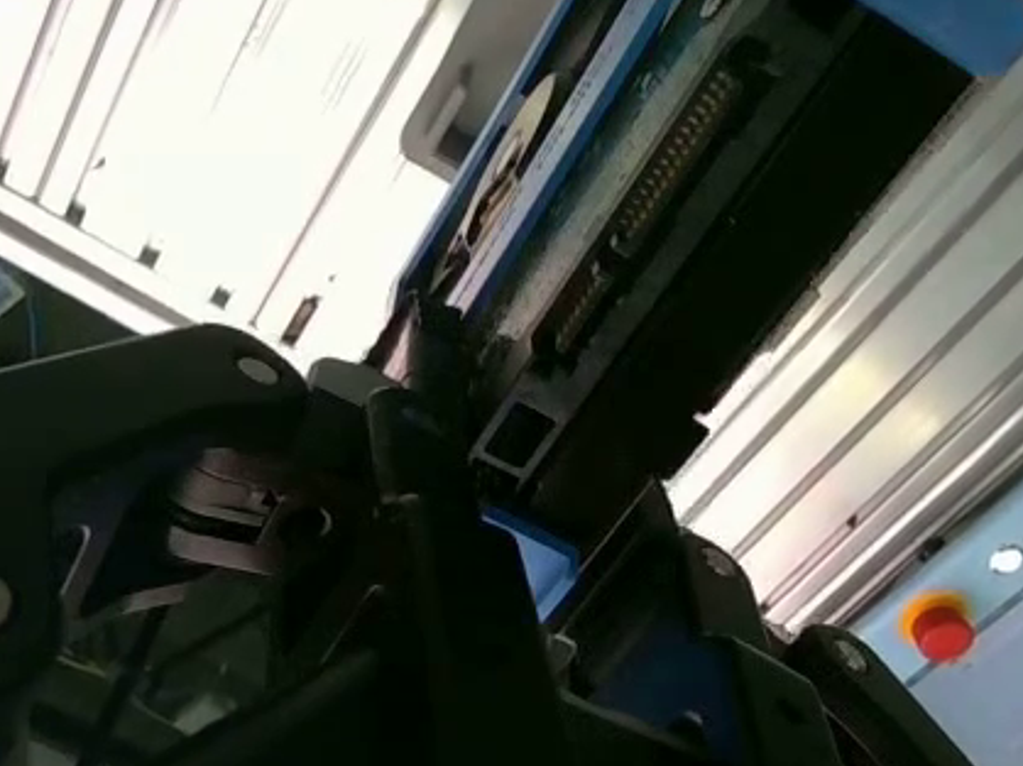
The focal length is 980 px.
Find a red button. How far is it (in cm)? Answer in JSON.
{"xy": [943, 637], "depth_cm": 51.0}
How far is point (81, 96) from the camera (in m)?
0.45
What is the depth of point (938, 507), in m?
0.54
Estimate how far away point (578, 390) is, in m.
0.12
